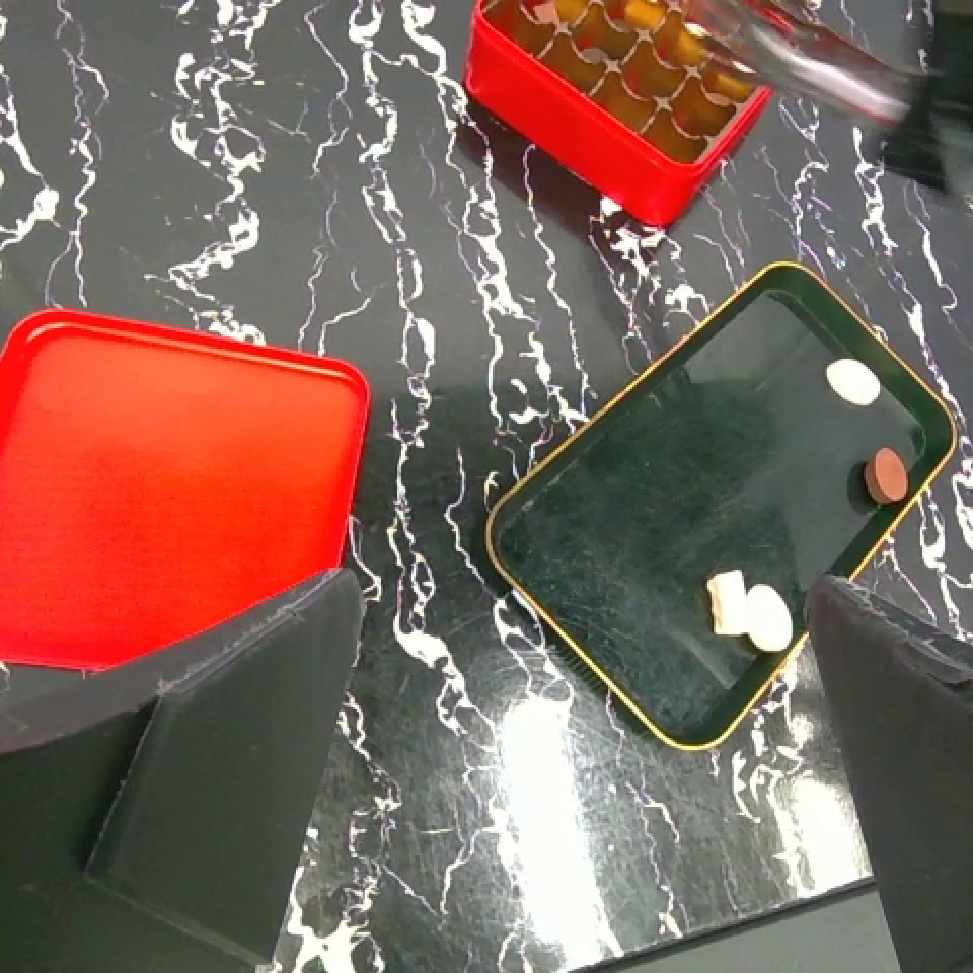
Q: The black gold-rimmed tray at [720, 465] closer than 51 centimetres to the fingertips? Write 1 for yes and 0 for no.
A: 1
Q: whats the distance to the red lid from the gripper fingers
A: 35.5 centimetres
